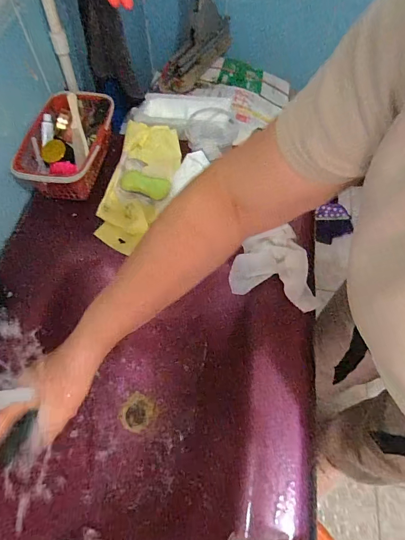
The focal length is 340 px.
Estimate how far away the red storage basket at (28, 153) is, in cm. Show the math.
Endpoints: (86, 92), (44, 196)
True size ≈ 20.3 cm
Size in the image = √((86 - 44)² + (196 - 92)²) = 112 px
Depth = focal length × true size / size in the image = 340 × 20.3 / 112 = 61.6 cm
